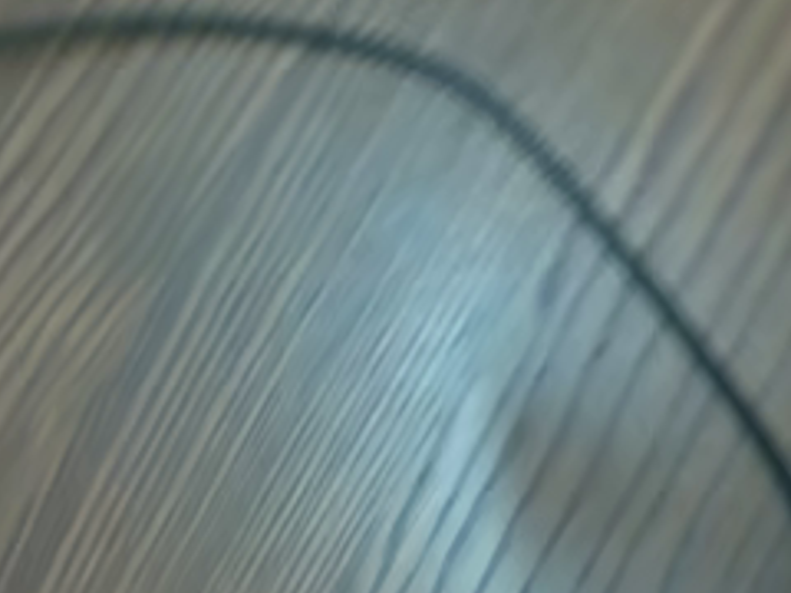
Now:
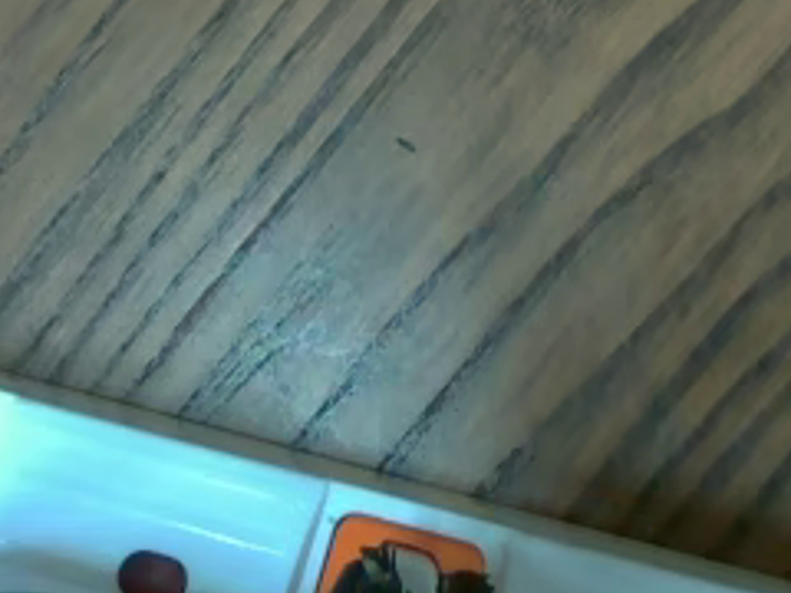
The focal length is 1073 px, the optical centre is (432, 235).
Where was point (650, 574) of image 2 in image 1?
out of view
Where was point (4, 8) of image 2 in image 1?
out of view
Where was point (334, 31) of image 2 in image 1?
out of view
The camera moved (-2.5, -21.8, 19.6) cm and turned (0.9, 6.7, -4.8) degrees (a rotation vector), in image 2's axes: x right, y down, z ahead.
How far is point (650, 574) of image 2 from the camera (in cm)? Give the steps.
In image 1: out of view, so can't triangulate
Estimated depth: about 10.3 cm
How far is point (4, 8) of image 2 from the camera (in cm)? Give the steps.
In image 1: out of view, so can't triangulate
Estimated depth: about 13.9 cm
